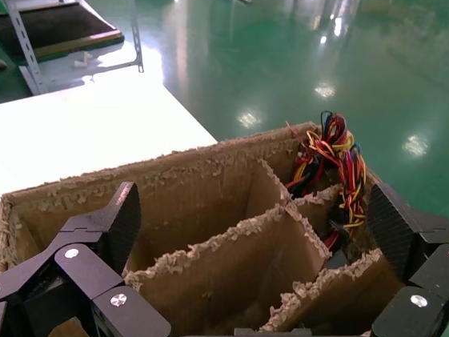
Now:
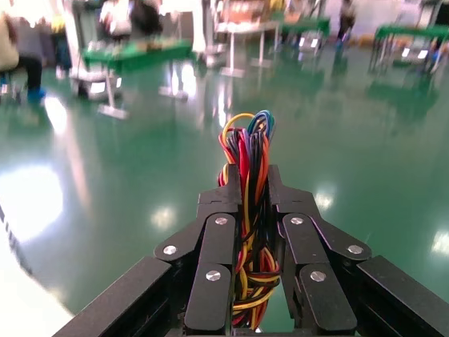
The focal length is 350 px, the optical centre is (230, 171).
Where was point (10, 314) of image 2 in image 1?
[167, 128]
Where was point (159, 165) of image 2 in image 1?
[272, 56]
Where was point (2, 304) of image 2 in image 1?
[160, 119]
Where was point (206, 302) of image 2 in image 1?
on the gripper
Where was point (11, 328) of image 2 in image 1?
[168, 138]
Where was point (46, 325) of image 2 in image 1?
[196, 143]
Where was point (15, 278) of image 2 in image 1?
[168, 103]
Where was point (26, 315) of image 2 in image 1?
[179, 132]
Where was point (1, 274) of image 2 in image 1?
[156, 97]
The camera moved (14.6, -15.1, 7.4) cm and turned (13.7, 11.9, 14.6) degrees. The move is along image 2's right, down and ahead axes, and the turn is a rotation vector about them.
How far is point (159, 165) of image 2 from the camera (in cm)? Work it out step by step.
Match in image 1: (272, 56)
Lens distortion: small
Without the rotation = (272, 56) rotated by (-13.7, -11.9, -14.6) degrees = (181, 145)
Shift in x = 181 - 159 = 22 px
Pixels from centre = 181 - 230 = -49 px
Depth = (focal length * move right - pixels from centre * move ahead) / shift = (350 * 14.6 - (-49) * 7.4) / 22 = (5110 - (-362.6)) / 22 = 5472.6 / 22 = 248.8 cm
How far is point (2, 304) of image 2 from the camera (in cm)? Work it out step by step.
Match in image 1: (160, 119)
Lens distortion: small
Without the rotation = (160, 119) rotated by (-13.7, -11.9, -14.6) degrees = (80, 232)
Shift in x = 80 - 2 = 78 px
Pixels from centre = 80 - 230 = -150 px
Depth = (focal length * move right - pixels from centre * move ahead) / shift = (350 * 14.6 - (-150) * 7.4) / 78 = (5110 - (-1110)) / 78 = 6220 / 78 = 79.7 cm
